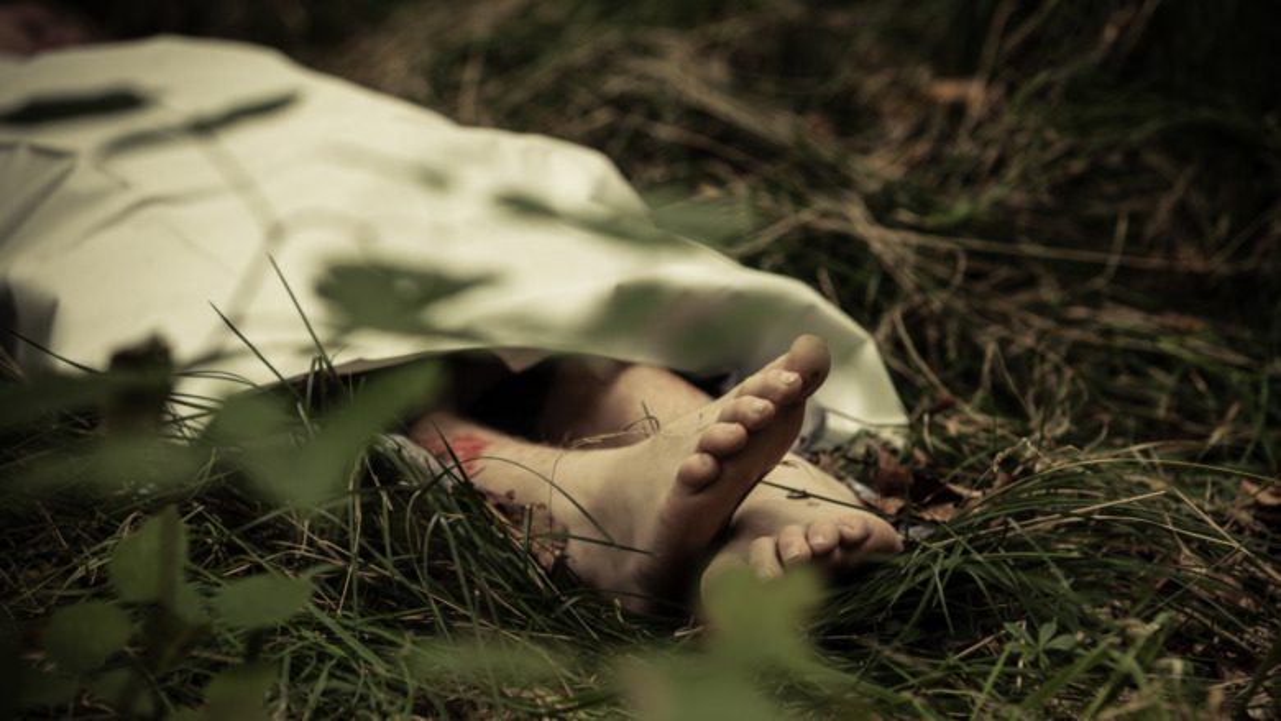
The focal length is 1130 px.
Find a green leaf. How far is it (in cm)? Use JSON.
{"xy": [342, 437], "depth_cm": 36.9}
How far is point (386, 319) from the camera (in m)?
0.396
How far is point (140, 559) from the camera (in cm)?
44.5
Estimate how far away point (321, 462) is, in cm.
36.6
